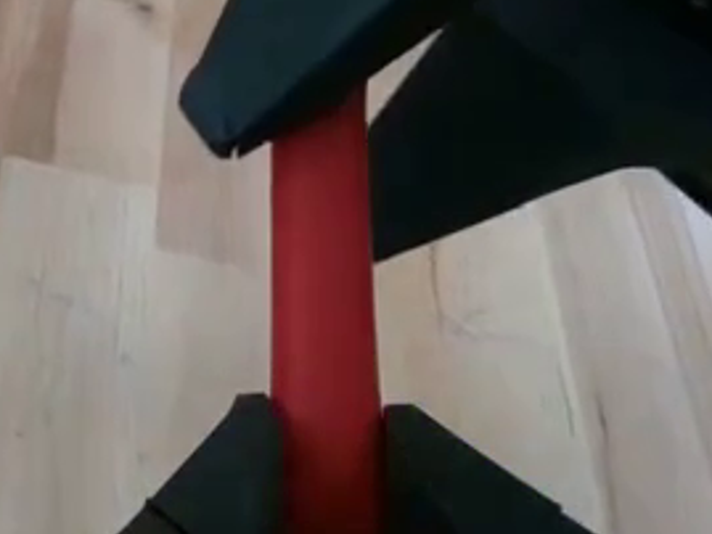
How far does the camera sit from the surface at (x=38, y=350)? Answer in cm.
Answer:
19.9
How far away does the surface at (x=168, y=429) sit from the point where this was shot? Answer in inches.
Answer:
8.0
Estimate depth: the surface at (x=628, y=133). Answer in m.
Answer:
0.140
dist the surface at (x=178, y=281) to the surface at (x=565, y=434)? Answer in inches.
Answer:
4.8
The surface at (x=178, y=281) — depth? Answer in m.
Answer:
0.228
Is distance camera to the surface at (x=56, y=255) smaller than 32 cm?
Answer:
yes
